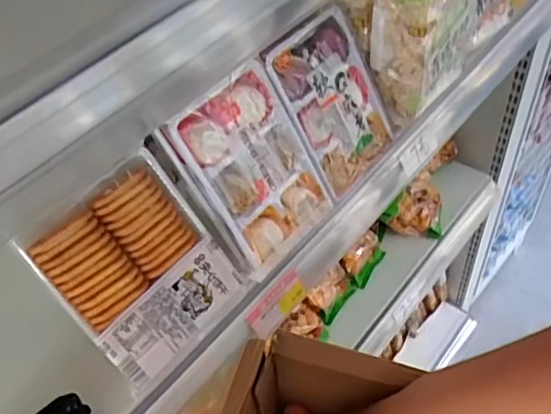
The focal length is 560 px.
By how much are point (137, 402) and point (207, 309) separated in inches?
3.75

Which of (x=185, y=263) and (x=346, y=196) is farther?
(x=346, y=196)

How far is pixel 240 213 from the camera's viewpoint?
50.3cm

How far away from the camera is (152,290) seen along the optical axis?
0.48 metres

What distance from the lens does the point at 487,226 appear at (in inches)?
50.01

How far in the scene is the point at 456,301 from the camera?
150.7 cm

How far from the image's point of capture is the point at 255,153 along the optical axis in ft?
1.68

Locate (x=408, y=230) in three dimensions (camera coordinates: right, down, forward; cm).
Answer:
(24.2, 4.3, 102.7)

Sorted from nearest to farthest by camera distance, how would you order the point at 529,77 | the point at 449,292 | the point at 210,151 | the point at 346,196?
the point at 210,151, the point at 346,196, the point at 529,77, the point at 449,292

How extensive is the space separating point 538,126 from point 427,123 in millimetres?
636

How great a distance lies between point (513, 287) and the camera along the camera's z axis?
1.68 m

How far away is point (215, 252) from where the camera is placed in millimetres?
506

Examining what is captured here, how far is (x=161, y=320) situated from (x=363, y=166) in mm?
265

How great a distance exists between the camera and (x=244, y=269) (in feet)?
1.75

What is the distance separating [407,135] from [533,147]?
2.320 feet

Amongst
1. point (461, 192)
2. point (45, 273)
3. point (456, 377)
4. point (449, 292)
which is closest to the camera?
point (456, 377)

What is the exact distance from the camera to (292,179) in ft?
1.78

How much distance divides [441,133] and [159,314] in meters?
0.40

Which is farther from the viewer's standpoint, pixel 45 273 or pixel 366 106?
pixel 366 106

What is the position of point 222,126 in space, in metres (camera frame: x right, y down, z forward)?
(-0.046, -0.070, 0.491)

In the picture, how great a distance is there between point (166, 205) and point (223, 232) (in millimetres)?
58

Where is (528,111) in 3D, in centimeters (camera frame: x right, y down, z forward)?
(47.9, -18.0, 106.6)

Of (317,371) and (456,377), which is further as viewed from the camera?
(317,371)
